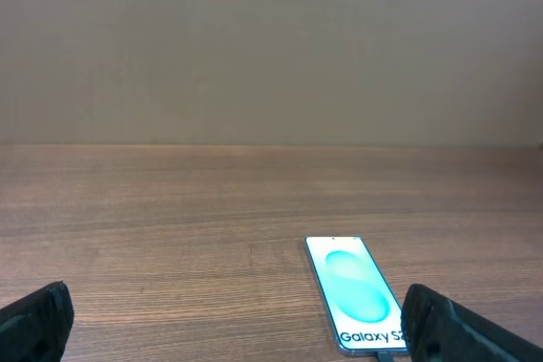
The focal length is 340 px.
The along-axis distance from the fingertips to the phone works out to 6.4 inches.
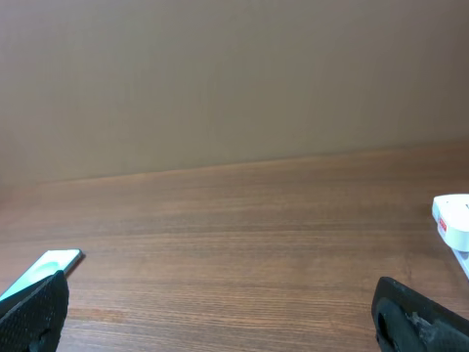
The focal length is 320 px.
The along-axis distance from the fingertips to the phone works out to 11.5 inches.
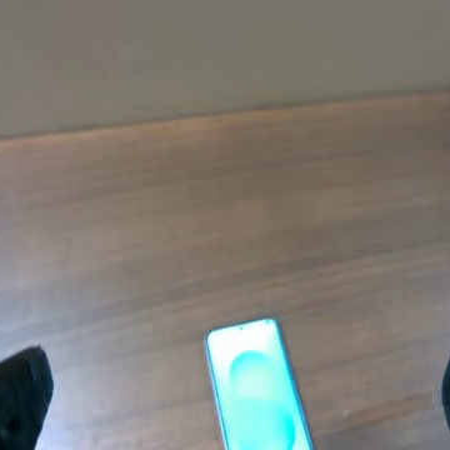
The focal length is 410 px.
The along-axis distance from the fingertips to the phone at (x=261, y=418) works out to 6.7 inches.
